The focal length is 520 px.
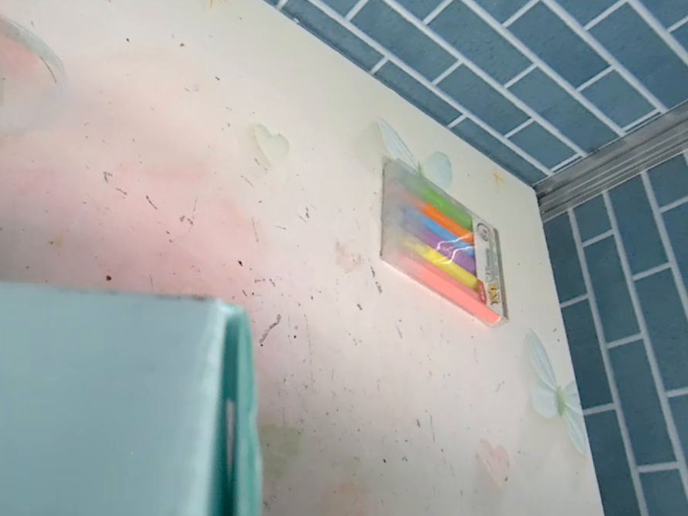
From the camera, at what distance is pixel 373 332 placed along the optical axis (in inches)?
16.35

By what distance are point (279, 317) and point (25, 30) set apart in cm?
23.7

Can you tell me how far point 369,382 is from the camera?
1.285 ft

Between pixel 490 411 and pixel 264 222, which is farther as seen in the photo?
pixel 490 411

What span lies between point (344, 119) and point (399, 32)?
0.431 feet

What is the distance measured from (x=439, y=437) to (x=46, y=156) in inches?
13.19

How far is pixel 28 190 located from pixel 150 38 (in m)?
0.164

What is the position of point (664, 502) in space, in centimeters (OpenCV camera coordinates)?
(29.3, 22.1, 57.6)

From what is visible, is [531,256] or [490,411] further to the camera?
[531,256]

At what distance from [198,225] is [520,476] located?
13.08 inches

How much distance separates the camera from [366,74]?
1.843ft

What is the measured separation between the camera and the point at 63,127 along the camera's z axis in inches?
11.47

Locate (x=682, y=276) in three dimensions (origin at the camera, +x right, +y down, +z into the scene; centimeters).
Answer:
(33.6, 2.2, 64.8)

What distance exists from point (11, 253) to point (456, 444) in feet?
1.140

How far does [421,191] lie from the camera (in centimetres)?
51.0

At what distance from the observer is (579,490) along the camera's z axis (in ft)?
1.745

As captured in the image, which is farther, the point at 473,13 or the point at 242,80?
the point at 473,13

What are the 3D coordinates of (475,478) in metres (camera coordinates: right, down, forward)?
(0.095, 0.160, 0.432)

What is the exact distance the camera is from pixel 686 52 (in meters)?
0.632

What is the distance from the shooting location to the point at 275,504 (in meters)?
0.296

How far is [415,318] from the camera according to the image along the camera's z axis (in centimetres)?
46.0

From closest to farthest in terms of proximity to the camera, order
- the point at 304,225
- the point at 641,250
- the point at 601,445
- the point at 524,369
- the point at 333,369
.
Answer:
1. the point at 333,369
2. the point at 304,225
3. the point at 524,369
4. the point at 601,445
5. the point at 641,250

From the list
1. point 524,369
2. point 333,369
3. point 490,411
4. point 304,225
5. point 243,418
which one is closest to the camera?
point 243,418
